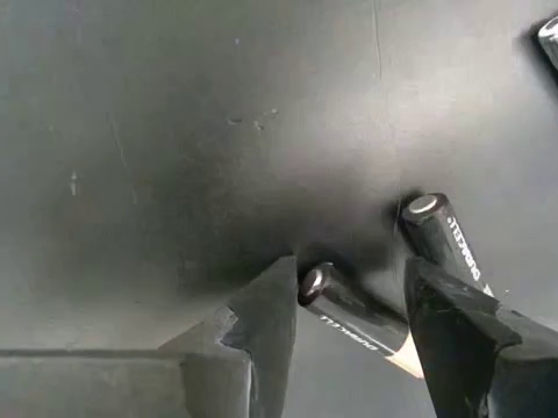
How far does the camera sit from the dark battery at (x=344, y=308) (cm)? It's about 10 cm away.
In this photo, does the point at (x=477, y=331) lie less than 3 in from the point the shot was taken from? yes
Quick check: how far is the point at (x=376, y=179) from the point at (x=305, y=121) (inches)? About 1 in apart.
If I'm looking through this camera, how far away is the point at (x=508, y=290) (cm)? I'd estimate 12 cm.
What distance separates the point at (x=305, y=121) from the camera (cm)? Its depth is about 10 cm.
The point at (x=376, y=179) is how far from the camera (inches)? The camera is 4 in from the point at (x=376, y=179).
